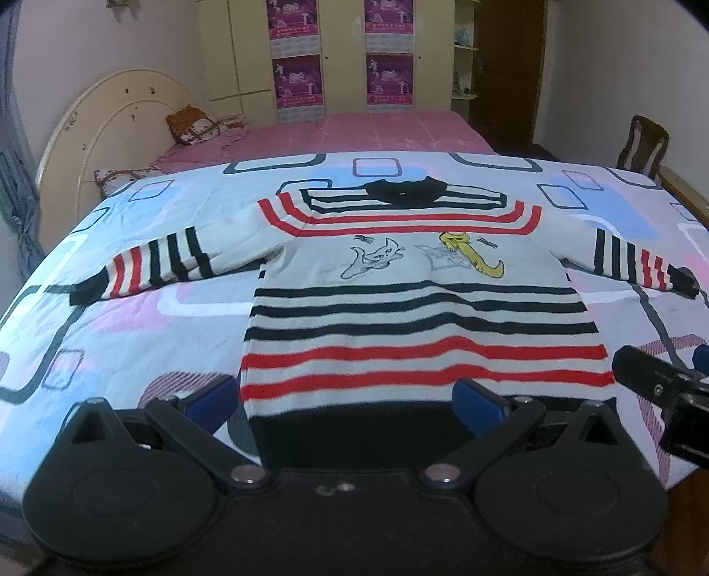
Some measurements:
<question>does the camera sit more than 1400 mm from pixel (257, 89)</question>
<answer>Yes.</answer>
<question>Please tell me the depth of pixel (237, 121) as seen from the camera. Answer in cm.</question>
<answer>Approximately 238.1 cm.</answer>
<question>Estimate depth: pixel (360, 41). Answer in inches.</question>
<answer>Approximately 80.1 in.</answer>
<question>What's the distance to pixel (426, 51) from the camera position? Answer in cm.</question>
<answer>Approximately 209.4 cm.</answer>
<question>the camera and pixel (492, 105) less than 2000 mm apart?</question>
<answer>No.</answer>
